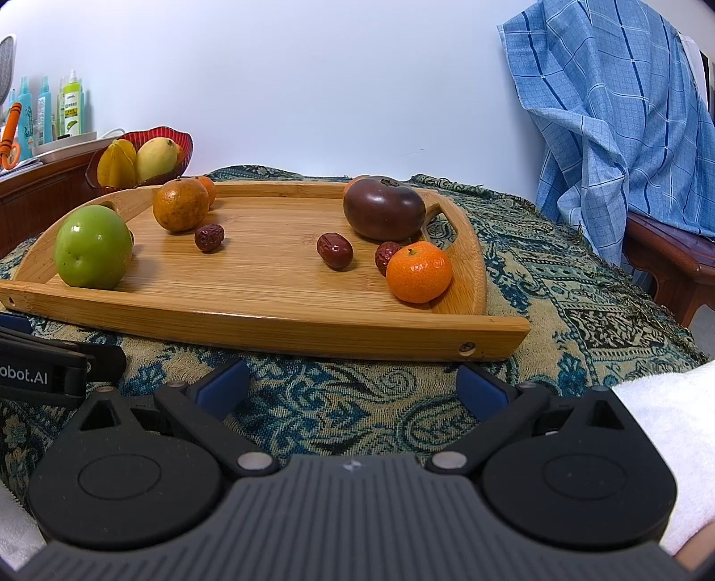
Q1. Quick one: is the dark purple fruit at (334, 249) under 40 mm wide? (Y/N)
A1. Y

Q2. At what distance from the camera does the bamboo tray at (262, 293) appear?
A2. 190 mm

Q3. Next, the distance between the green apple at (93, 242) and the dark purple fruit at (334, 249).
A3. 153 mm

